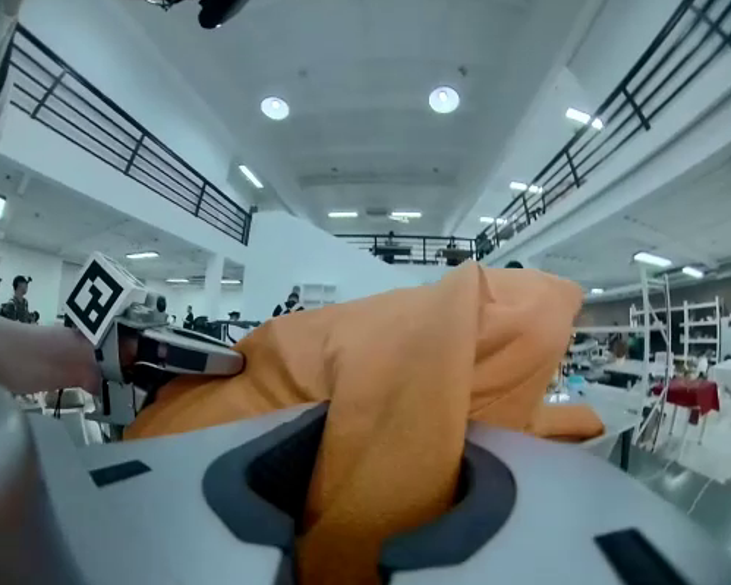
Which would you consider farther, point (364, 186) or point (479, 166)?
point (364, 186)

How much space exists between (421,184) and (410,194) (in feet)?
2.360

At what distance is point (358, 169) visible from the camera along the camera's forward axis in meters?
6.629

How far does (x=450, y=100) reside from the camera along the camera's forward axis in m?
2.990

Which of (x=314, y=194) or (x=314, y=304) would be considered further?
(x=314, y=194)

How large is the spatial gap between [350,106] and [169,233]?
4689 mm

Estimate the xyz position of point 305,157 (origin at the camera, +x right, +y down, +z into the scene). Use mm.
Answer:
(-1851, -4151, 6086)

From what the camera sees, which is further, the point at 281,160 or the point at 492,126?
the point at 281,160

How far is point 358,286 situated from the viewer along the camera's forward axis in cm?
442.3

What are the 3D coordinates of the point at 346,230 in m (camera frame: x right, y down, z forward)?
(-0.813, -2.617, 9.188)

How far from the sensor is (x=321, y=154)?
599.5cm

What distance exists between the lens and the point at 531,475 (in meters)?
0.120

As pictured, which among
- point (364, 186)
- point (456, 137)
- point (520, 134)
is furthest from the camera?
point (364, 186)

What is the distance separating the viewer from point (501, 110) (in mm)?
3456

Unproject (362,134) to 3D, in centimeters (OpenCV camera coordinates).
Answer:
(-8.4, -423.6, 519.0)

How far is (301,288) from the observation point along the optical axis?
4465 millimetres

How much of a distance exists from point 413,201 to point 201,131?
23.727 ft

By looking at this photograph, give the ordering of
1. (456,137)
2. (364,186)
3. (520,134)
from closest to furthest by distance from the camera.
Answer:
(520,134)
(456,137)
(364,186)

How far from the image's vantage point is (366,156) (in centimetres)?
602.5

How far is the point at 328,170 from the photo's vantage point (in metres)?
6.739

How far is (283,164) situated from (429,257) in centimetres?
548.7

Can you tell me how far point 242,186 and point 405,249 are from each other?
5878 millimetres

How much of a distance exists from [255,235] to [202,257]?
1293 millimetres
